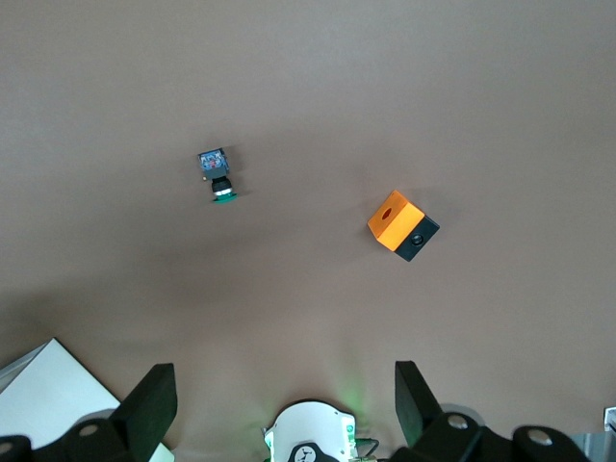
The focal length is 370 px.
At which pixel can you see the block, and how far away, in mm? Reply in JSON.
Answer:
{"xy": [402, 224], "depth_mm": 540}

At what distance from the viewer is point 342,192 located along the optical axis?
596mm

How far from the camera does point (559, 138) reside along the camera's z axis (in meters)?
0.582

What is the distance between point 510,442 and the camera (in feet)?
0.333

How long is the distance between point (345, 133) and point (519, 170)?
0.959 ft

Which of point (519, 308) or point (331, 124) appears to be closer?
point (331, 124)

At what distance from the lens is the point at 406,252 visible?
0.557 metres

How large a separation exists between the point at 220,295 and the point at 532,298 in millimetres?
575

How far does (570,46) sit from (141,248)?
2.365 feet

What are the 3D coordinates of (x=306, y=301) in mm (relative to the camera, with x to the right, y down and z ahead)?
(-7, 124, 667)

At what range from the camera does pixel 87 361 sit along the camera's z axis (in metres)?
0.685

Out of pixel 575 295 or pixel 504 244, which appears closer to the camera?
pixel 504 244

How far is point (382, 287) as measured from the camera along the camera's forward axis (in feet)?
2.183

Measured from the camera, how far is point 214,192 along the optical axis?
0.557 metres

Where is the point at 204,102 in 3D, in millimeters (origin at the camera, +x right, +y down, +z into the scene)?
(-152, -187, 534)

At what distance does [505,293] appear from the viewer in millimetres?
684

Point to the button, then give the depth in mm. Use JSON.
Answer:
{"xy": [217, 175], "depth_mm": 548}

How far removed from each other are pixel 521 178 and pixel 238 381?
2.058 ft
